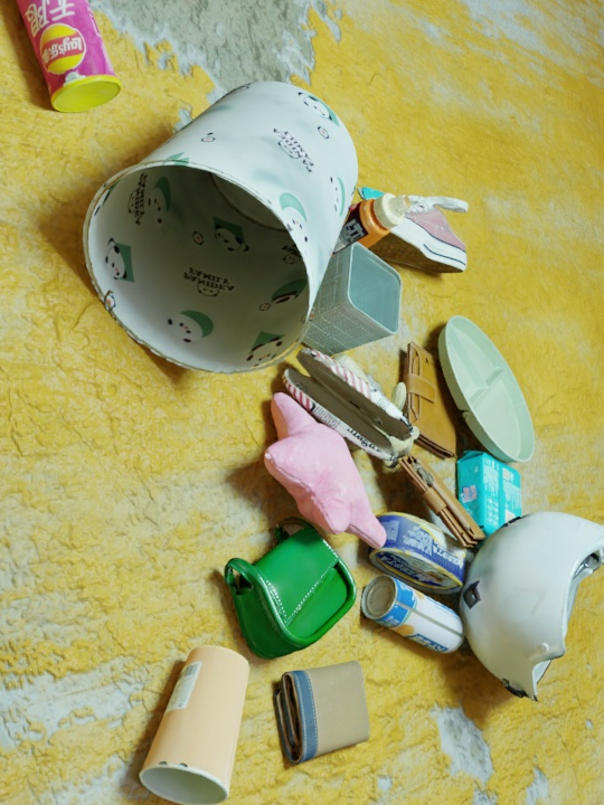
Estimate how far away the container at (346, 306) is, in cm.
120.9
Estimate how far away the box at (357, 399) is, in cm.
117.3
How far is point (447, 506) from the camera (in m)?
1.239
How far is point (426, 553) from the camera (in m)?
1.195
